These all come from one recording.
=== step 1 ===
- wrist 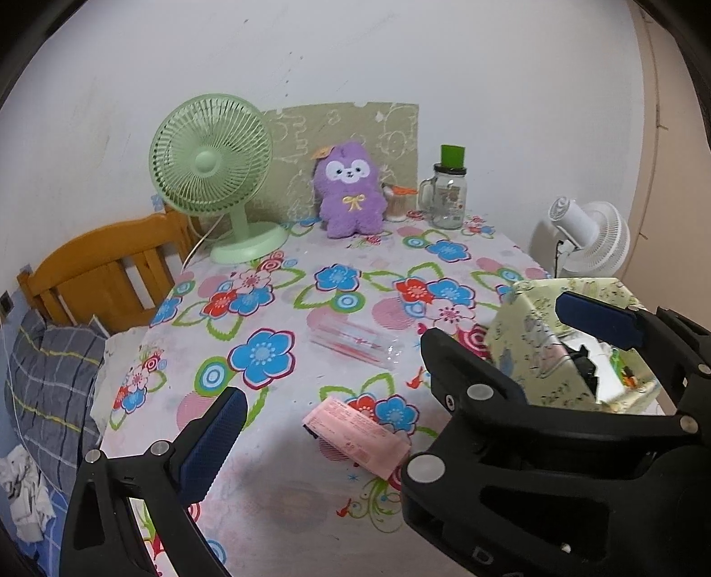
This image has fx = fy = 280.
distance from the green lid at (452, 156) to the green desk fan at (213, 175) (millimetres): 447
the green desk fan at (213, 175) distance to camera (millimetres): 368
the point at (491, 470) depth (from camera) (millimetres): 41
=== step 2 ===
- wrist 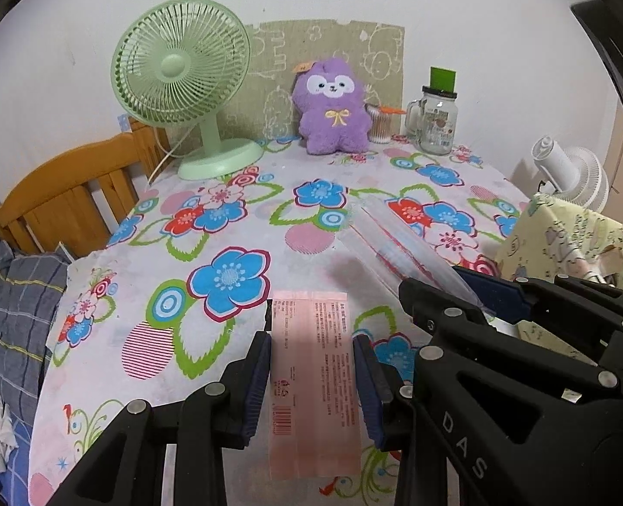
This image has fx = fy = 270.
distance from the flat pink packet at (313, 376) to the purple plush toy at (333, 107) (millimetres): 454
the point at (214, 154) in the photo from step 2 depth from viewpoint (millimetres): 458
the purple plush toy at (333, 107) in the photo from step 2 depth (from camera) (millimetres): 430
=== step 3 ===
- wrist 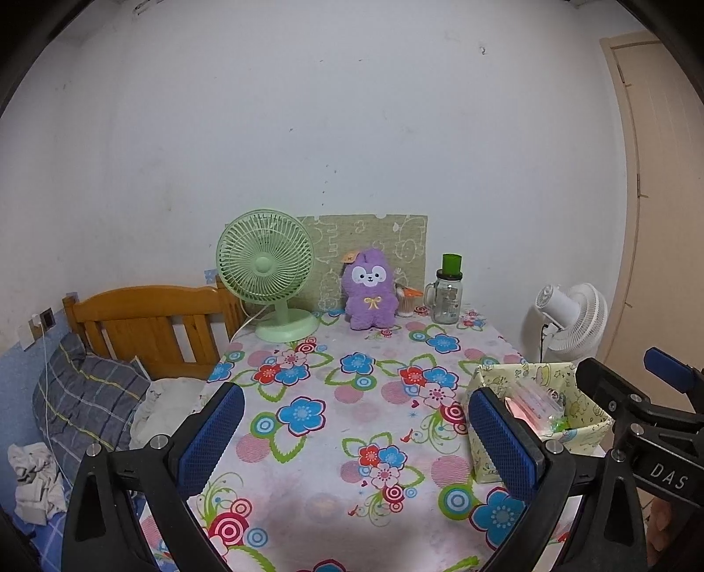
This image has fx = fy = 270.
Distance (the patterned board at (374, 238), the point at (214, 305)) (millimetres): 525
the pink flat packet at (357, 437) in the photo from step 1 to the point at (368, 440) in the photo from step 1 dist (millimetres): 10
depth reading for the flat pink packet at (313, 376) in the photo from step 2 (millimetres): 106
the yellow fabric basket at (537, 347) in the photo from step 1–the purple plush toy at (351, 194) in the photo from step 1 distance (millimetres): 445
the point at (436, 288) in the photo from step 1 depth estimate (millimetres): 401
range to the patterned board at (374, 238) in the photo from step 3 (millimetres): 758
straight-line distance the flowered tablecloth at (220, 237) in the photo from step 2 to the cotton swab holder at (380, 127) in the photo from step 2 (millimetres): 405
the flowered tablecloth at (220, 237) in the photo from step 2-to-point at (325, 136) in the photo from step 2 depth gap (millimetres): 151
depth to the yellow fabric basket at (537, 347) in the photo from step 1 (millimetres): 186
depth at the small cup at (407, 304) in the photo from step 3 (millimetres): 755
